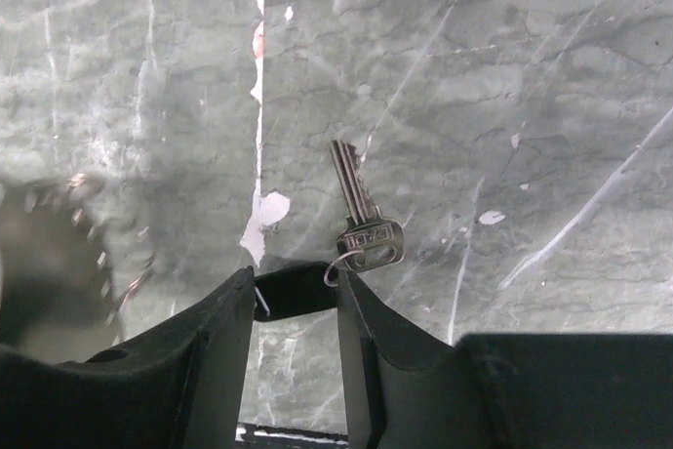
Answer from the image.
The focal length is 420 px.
**Question:** For alignment with the key, would you move the gripper left or right?
**Answer:** Right.

**Question:** Along the line the hand is pointing, how far ahead of the fingertips does the key lie (mm)?
**Answer:** Around 17mm.

